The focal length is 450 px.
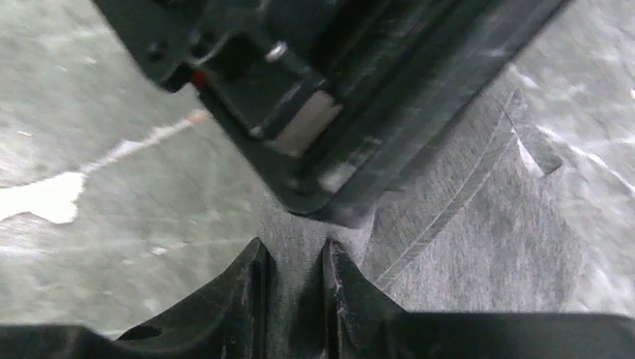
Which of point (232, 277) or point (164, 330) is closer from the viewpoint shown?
point (164, 330)

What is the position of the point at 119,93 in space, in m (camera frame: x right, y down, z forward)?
(-0.067, -0.029, 0.152)

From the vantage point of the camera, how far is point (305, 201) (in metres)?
0.068

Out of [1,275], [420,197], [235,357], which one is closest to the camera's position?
[235,357]

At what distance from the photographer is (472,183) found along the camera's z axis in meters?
0.181

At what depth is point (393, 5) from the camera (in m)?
0.062

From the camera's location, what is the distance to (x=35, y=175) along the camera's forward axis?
14.6cm

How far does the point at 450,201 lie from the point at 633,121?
0.097 meters

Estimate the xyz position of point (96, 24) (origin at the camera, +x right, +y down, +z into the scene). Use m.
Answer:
(-0.074, -0.052, 0.151)

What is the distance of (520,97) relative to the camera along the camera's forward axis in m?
0.187

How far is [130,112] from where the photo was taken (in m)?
0.153

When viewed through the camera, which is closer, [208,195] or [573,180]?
[208,195]

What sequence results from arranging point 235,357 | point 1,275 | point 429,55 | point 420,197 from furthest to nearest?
point 420,197
point 1,275
point 235,357
point 429,55

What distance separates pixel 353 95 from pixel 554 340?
0.042m

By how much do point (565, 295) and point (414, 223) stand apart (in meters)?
0.077

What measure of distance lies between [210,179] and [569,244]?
0.497ft

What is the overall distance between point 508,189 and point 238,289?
129mm

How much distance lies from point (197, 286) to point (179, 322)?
0.256 feet

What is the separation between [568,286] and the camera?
19.0 cm

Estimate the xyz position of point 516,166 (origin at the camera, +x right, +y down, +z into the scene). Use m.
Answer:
(0.082, -0.005, 0.186)

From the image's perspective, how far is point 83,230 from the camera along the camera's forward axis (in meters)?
0.149

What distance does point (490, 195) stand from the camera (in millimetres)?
183

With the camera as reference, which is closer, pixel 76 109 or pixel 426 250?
pixel 76 109
